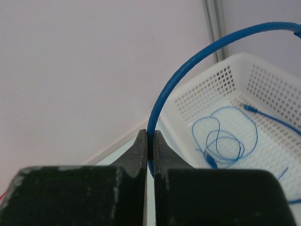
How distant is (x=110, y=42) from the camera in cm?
39.4

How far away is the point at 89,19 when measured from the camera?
35.0cm

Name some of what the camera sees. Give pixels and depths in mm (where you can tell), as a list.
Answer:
- blue cable (188,61)
- blue coil (225,136): 444 mm

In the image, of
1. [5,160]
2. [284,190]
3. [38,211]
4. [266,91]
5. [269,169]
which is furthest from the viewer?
[5,160]

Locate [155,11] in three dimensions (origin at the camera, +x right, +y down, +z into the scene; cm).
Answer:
(0.7, -22.1, 39.5)

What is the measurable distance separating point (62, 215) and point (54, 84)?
42.8 cm

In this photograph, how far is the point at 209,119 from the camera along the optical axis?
0.49 meters

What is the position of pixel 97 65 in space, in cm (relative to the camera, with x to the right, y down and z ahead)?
(-12.5, -11.0, 41.2)

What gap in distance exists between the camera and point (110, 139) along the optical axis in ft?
1.88

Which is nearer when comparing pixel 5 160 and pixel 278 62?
pixel 278 62

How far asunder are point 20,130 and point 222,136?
484 millimetres

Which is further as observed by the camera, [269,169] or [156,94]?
[156,94]

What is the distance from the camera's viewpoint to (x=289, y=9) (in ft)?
0.94

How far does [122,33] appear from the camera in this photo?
0.39 m

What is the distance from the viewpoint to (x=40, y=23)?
0.32 metres

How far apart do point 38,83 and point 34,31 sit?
0.10 m

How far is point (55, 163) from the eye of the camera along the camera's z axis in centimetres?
53.8

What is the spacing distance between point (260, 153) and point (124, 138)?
14.81 inches
